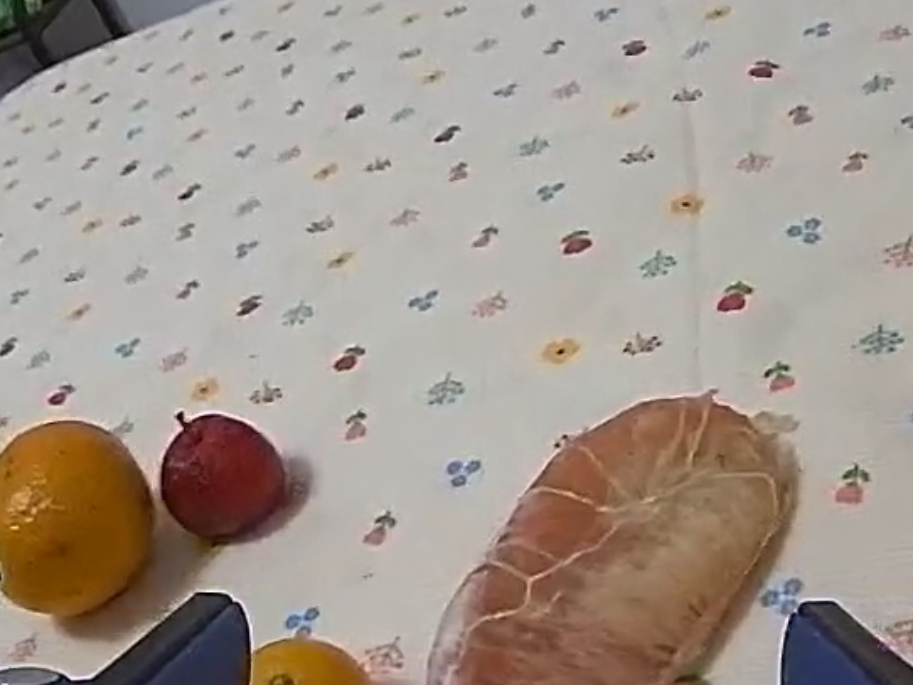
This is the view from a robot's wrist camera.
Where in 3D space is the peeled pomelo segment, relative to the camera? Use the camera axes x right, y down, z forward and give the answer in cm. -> 1.5, 4.0, 18.5
